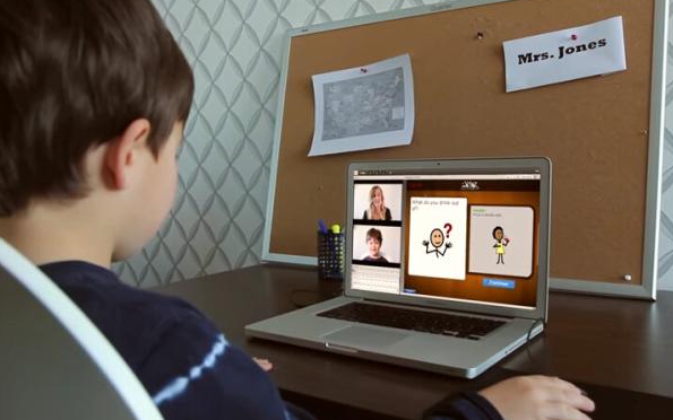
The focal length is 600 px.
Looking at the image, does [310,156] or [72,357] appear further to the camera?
[310,156]

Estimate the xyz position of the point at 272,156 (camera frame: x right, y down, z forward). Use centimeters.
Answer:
(-16, -13, 145)

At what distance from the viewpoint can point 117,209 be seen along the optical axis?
50 centimetres

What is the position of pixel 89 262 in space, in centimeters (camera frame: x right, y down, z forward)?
(-19, 4, 46)

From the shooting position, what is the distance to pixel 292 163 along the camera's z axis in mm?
1396

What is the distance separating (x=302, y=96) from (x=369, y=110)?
19 centimetres

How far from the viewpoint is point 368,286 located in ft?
3.15

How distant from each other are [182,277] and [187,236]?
0.39 feet

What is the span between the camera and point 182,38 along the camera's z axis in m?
1.68

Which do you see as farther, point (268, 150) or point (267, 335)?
point (268, 150)

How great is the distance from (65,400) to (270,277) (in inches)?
35.8

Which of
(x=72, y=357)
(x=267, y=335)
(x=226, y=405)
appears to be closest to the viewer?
(x=72, y=357)

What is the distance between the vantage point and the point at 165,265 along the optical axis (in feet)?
5.58

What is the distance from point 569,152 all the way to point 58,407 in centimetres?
96

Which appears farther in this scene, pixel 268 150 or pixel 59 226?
pixel 268 150

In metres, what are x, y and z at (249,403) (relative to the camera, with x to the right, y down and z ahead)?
(-0.06, 0.14, 0.45)

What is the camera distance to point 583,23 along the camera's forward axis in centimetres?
105

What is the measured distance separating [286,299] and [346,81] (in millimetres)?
543

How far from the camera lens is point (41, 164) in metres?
0.45

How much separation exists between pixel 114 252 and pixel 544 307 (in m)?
0.56

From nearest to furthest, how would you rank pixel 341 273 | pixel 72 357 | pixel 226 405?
pixel 72 357 < pixel 226 405 < pixel 341 273

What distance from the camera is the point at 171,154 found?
1.79 feet

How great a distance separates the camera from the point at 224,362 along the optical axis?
1.45 feet
